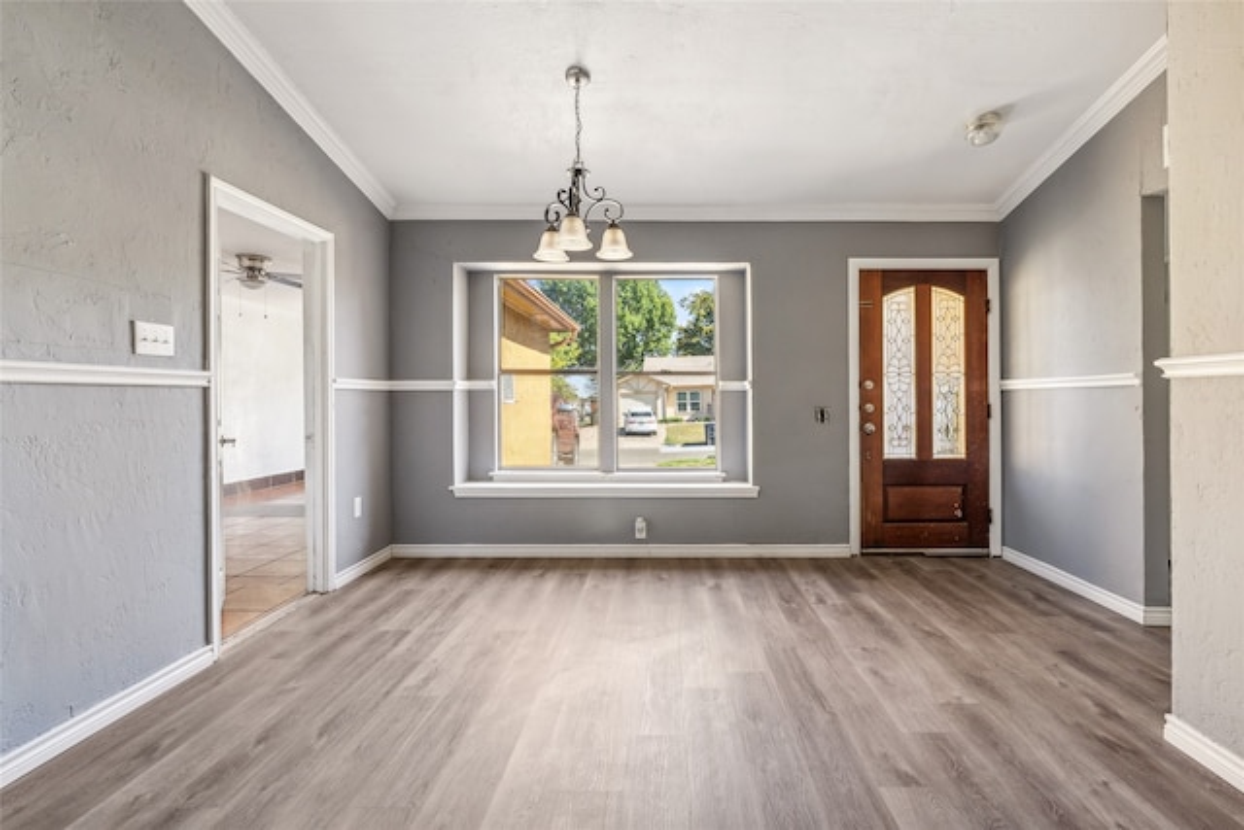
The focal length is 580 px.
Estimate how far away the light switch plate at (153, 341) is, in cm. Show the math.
Edge pixels: (132, 338), (175, 338)
True size ≈ 16.1 cm
Size in the image = 175 - 132 = 43 px
Distance from the camera = focal length * true size / size in the image = 580 * 16.1 / 43 = 217.2 cm
